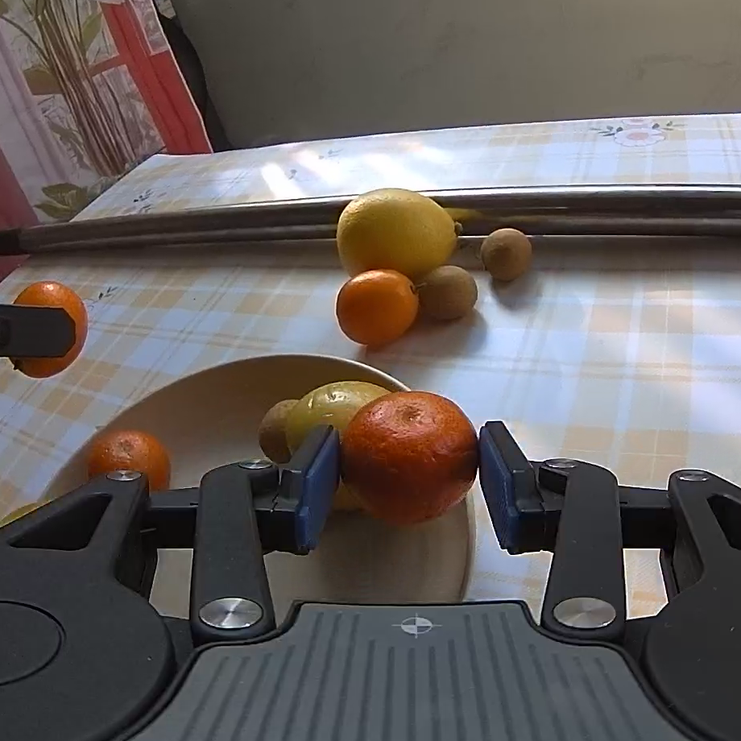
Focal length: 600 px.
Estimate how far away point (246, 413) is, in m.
0.27
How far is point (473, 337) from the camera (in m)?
0.29
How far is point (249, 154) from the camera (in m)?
0.60
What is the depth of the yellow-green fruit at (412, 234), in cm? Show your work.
Physical span ≈ 6.2 cm
Endpoints: (337, 228), (456, 239)
Span in the image = √((456 − 337)² + (239 − 228)²) = 120 px
Depth = focal length × physical span / span in the image = 600 × 6.2 / 120 = 31.0 cm
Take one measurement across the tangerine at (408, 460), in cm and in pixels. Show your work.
Physical span ≈ 3.2 cm
Endpoints: (408, 391), (408, 524)
Span in the image = 524 − 391 = 133 px
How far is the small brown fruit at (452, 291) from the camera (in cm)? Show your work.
Physical span ≈ 2.9 cm
Endpoints: (418, 298), (476, 287)
Span in the image = √((476 − 418)² + (298 − 287)²) = 59 px
Depth = focal length × physical span / span in the image = 600 × 2.9 / 59 = 29.5 cm
